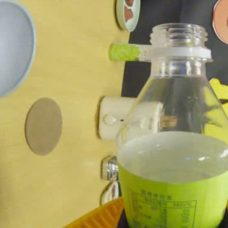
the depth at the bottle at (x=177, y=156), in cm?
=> 8.6
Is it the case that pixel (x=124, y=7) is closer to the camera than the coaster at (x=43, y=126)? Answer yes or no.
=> No.
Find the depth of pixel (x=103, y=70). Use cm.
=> 59.9
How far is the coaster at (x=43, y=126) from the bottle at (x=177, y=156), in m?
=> 0.309
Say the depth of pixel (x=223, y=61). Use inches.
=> 27.3
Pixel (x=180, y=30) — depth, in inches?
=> 3.7
